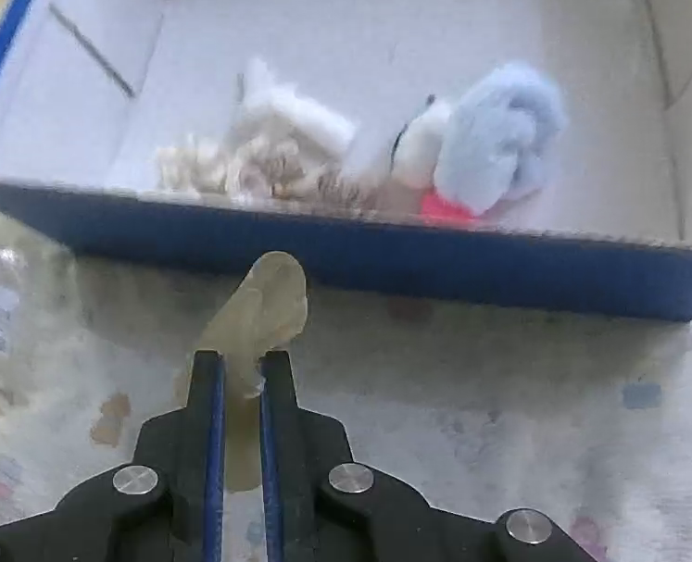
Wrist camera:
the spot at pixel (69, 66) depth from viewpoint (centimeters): 27.1
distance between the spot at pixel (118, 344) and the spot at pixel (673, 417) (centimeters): 26.8
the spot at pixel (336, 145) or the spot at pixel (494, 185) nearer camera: spot at pixel (494, 185)
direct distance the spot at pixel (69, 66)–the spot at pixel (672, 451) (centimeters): 35.6
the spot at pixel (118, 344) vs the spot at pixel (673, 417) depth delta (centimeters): 5.7
